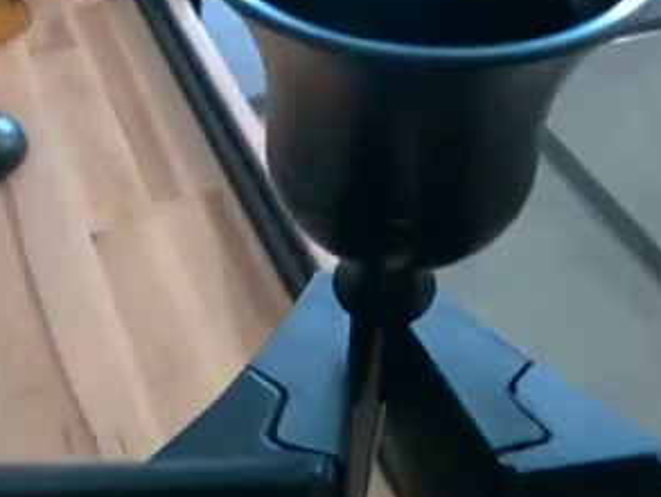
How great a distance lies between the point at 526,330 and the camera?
1.508 m

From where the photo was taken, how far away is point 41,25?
56.9 cm

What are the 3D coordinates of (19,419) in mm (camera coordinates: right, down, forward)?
(-156, 85, 371)

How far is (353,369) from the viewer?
0.078 metres

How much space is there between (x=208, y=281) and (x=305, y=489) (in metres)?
0.409

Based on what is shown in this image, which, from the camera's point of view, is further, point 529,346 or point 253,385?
point 529,346

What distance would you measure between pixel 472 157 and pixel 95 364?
1.184 feet

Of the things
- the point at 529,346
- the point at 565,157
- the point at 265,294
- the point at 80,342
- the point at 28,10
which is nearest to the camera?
the point at 80,342

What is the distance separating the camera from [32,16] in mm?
573

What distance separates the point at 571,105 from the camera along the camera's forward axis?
6.521 feet

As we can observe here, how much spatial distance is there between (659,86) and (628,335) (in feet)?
2.987

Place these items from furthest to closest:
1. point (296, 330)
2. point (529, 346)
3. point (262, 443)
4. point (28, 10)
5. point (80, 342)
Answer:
point (529, 346) > point (28, 10) > point (80, 342) > point (296, 330) > point (262, 443)

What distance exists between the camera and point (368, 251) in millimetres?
81

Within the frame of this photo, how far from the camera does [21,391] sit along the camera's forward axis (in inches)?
14.93

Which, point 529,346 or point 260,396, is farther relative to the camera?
point 529,346

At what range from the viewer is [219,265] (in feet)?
1.466

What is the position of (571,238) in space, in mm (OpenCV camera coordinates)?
(545, -25, 1681)

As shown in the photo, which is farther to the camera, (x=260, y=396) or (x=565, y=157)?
(x=565, y=157)

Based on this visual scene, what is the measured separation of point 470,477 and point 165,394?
341 millimetres

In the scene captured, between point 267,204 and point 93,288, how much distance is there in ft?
0.385

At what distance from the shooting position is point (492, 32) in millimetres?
89

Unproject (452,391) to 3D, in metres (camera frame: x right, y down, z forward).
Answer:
(0.012, 0.014, 0.072)

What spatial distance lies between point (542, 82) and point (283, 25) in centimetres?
2.3
